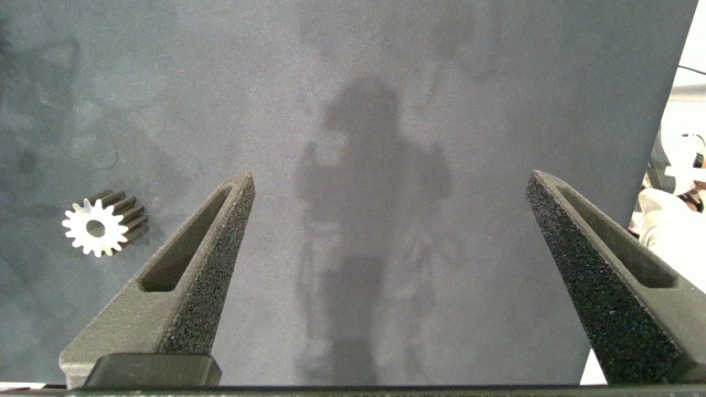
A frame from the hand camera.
From where the picture was taken, the larger gear at pixel (x=102, y=224) is about 0.299 m away.
The spot at pixel (x=514, y=342) is at a depth of 0.363 m.
From the viewpoint of this photo, the spot at pixel (x=32, y=182) is 0.308 m away.
In camera coordinates, the spot at pixel (x=463, y=63) has a depth of 0.289 m.
The camera sees the spot at pixel (x=43, y=70) at a depth of 0.283 m.
From the lens, the spot at pixel (x=531, y=145) is about 0.308 m away.
The estimated depth of the spot at pixel (x=52, y=68) from the camera is 0.283 m.
The estimated depth of the spot at pixel (x=510, y=364) from the camera is 0.371 m.
